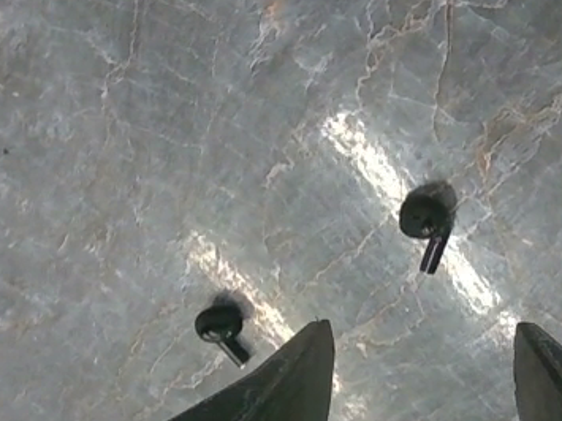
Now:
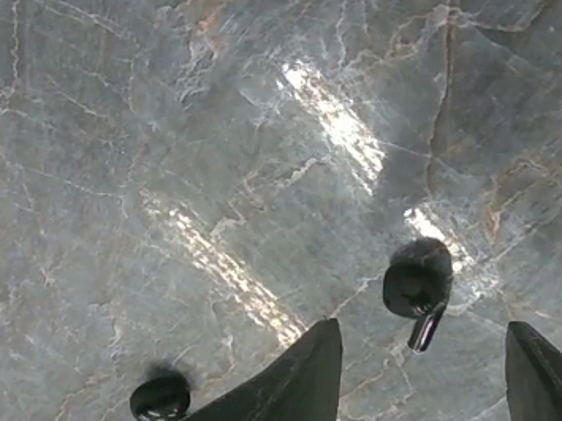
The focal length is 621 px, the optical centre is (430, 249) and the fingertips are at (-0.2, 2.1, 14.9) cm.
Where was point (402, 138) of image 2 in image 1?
[415, 93]
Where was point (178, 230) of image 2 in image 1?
[241, 174]
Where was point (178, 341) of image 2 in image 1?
[235, 273]
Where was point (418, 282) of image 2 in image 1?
[427, 212]
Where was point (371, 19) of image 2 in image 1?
[391, 2]
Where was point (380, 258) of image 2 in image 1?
[398, 195]
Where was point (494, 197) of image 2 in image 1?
[485, 140]
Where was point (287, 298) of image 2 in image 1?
[325, 231]
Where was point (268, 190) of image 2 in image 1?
[313, 139]
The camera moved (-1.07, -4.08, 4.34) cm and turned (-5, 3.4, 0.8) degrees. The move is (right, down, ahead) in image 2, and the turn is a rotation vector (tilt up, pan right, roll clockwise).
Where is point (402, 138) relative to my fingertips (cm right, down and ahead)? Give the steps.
Match in image 1: (415, 93)
Lens distortion: small
With the camera's turn undone = (415, 93) rotated by (5, -3.4, -0.8) degrees = (374, 34)
Shift in y = 34 - 138 = -104 px
Pixels from centre = 34 - 249 = -215 px
Depth = (focal length × move down - pixels from centre × move ahead) / shift = (621 × (-4.08) - (-215) × 4.34) / (-104) = (-2533.68 - (-933.1)) / (-104) = -1600.58 / (-104) = 15.4 cm
Right of the camera = (x - centre x) × depth / focal length = (402 - 430) × 15.4 / 621 = -0.7 cm
Down from the camera = (y - centre y) × depth / focal length = (138 - 249) × 15.4 / 621 = -2.8 cm
Offset = (right, down, depth) - fingertips = (-0.7, -2.8, 15.4) - (-0.2, 2.1, 14.9) = (-0.5, -4.9, 0.5) cm
Between the fingers? no
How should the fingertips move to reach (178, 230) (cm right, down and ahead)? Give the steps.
Match in image 1: (241, 174)
Lens distortion: small
With the camera's turn undone = (241, 174) rotated by (5, -3.4, -0.8) degrees = (195, 119)
Shift in y = 119 - 230 = -111 px
Pixels from centre = 119 - 249 = -130 px
Depth = (focal length × move down - pixels from centre × move ahead) / shift = (621 × (-4.08) - (-130) × 4.34) / (-111) = (-2533.68 - (-564.2)) / (-111) = -1969.48 / (-111) = 17.7 cm
Right of the camera = (x - centre x) × depth / focal length = (178 - 430) × 17.7 / 621 = -7.2 cm
Down from the camera = (y - centre y) × depth / focal length = (230 - 249) × 17.7 / 621 = -0.5 cm
Offset = (right, down, depth) - fingertips = (-7.2, -0.5, 17.7) - (-0.2, 2.1, 14.9) = (-7.0, -2.6, 2.8) cm
Between the fingers? no
